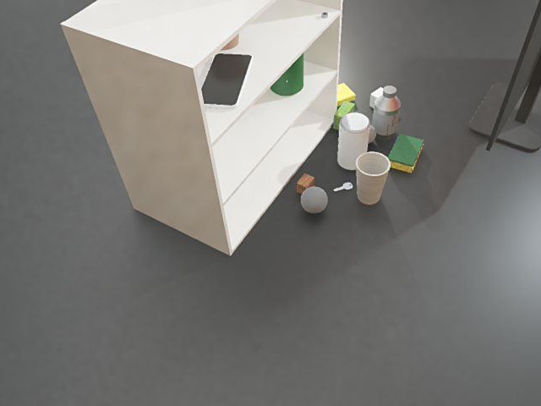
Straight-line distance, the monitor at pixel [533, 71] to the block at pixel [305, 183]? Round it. A string stretched from the monitor at pixel [533, 71] to the block at pixel [305, 183] would measure 57 cm.
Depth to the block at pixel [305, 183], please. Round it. The distance from the camera to the block at pixel [305, 183] is 113 cm.
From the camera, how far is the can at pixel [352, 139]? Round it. The camera sees the can at pixel [352, 139] at a depth of 111 cm.
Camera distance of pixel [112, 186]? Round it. The depth at pixel [112, 186] is 120 cm.
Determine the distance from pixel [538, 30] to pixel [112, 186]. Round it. The distance from pixel [538, 30] to pixel [112, 186] is 93 cm.
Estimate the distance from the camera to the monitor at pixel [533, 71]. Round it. Relative to the camera, the monitor at pixel [533, 71] sits at a depth of 115 cm.
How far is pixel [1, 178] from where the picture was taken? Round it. The distance from the camera to pixel [1, 178] is 123 cm.
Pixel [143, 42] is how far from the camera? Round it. Pixel [143, 42] has a depth from the camera of 76 cm.
